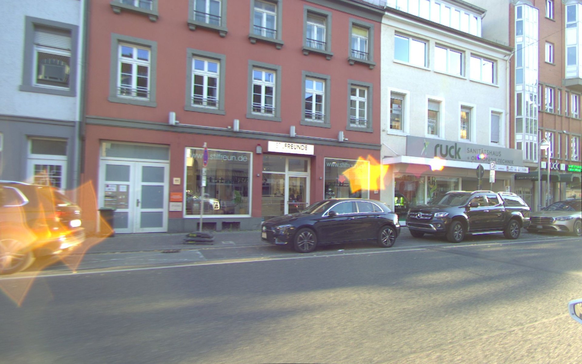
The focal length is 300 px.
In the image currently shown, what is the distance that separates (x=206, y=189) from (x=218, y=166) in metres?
3.97

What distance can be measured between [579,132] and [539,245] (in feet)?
56.5

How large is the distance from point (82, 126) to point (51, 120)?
0.83 m

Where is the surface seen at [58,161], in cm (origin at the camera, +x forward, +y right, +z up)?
(952, -750, 70)

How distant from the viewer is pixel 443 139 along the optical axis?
16.0 m

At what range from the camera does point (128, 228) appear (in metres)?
10.4

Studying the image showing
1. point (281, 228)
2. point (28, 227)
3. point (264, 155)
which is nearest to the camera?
point (28, 227)

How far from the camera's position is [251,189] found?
11812 mm

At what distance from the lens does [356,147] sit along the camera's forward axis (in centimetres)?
1374

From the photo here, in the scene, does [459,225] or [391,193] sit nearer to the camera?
[459,225]

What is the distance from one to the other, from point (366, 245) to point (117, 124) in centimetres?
915

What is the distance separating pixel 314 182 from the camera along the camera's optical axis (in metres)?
12.9

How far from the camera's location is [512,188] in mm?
18331

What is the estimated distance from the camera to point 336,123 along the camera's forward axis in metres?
13.3

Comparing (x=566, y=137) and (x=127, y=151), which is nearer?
(x=127, y=151)

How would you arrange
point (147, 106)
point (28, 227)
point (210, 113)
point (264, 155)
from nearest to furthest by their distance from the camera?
point (28, 227)
point (147, 106)
point (210, 113)
point (264, 155)

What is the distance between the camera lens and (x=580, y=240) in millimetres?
11709

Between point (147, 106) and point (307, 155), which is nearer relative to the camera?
point (147, 106)

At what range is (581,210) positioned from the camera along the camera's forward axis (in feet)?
43.3

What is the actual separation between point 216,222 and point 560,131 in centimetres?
2331

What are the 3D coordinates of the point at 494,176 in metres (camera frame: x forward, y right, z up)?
(16.85, 11.34, 0.45)

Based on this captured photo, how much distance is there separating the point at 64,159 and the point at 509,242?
15.4m

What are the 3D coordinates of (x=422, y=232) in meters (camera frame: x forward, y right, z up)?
(10.77, 4.65, -1.68)
